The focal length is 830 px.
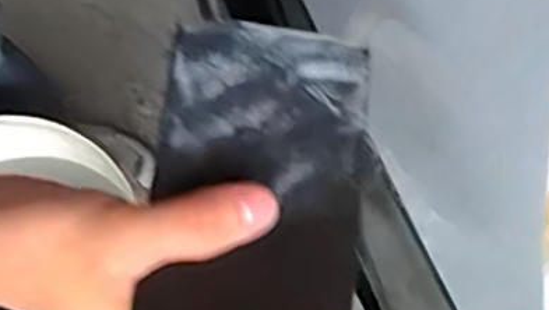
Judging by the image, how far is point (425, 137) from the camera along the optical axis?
0.388 meters

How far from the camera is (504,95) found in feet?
1.099

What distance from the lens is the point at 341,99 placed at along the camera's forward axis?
0.314 m

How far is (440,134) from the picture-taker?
1.247 feet

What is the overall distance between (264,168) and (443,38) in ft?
0.337

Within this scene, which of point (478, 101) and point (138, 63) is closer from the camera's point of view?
point (478, 101)

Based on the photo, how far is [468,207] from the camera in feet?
1.256

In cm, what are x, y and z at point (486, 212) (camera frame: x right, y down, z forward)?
(9.7, 2.6, 37.4)

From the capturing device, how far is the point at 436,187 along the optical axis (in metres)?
0.394

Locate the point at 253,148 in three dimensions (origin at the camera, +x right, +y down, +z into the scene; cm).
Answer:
(-0.8, -0.2, 30.7)

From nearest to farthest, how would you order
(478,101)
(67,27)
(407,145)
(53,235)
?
(53,235)
(478,101)
(407,145)
(67,27)

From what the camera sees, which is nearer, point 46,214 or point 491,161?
point 46,214

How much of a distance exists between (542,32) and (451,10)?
0.048 metres

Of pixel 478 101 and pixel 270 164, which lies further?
pixel 478 101

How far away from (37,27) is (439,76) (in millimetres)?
999

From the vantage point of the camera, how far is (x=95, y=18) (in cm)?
129.0

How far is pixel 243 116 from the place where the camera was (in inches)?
12.25

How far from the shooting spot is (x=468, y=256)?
1.282 ft

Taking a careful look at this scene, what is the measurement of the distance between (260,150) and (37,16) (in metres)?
1.035

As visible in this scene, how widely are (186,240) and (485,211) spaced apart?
6.26 inches

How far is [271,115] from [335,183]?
0.036 metres

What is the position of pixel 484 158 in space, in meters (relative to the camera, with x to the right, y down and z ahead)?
(0.093, 0.001, 0.363)

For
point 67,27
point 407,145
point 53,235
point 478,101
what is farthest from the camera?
point 67,27
